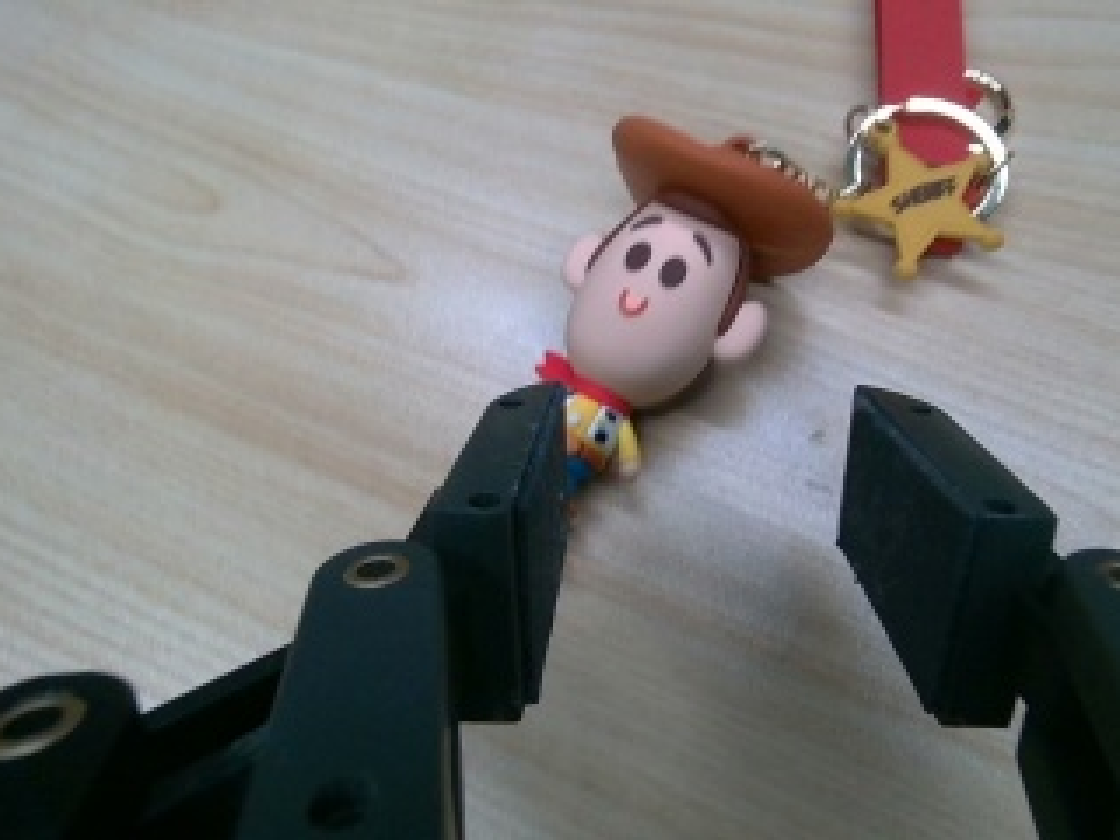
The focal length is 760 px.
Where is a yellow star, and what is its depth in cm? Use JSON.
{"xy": [918, 211], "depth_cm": 13.6}
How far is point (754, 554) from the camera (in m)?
0.121
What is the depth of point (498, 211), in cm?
15.6
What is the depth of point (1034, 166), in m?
0.153
